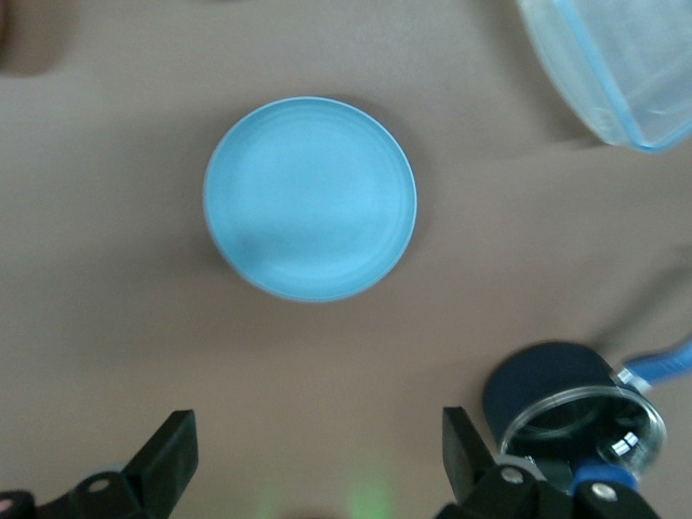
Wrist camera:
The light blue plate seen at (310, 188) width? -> about 20.7 cm
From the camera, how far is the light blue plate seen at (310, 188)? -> about 41.6 cm
